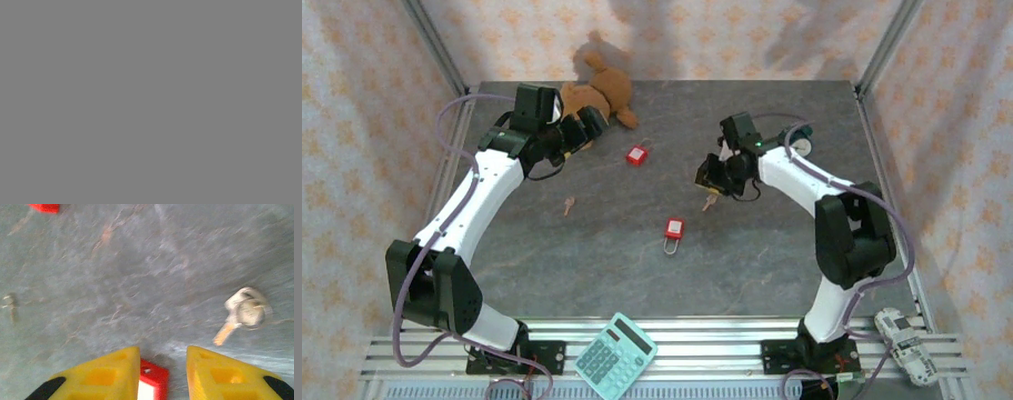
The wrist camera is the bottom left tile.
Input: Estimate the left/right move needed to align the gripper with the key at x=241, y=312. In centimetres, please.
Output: 5.6 cm right, roughly.
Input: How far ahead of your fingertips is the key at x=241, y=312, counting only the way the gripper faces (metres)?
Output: 0.050 m.
